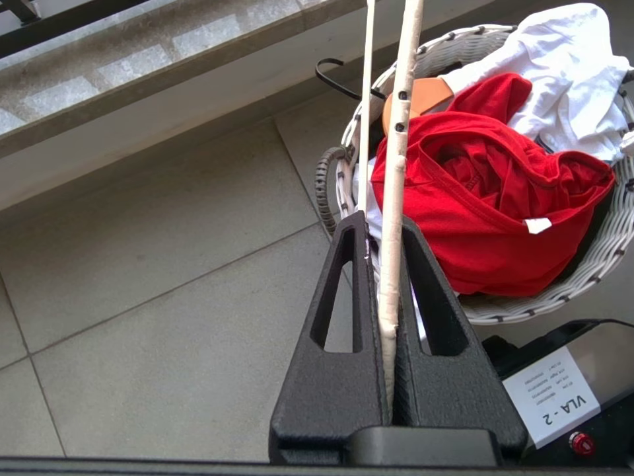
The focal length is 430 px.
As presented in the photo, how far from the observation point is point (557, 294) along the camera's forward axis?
19.79 inches

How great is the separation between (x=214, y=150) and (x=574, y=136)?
25.65 inches

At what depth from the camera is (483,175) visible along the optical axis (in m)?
0.438

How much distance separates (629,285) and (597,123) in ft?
1.647

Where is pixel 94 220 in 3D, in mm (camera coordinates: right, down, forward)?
(-440, -35, 881)

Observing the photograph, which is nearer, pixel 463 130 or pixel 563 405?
pixel 463 130

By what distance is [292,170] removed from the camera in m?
0.892

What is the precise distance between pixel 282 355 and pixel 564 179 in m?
0.590

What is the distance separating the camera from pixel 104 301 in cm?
86.6

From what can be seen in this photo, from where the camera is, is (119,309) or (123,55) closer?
(123,55)

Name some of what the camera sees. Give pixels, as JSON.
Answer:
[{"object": "hanger", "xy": [429, 94]}]

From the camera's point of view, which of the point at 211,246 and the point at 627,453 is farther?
the point at 211,246

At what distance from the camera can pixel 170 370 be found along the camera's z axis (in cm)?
84.6

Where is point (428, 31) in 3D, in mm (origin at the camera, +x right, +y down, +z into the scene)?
(223, -409, 847)

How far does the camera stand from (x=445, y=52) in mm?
554

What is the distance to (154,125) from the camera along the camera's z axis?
30.11 inches

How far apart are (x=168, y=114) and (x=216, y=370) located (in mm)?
478

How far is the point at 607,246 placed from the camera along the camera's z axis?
1.696 feet
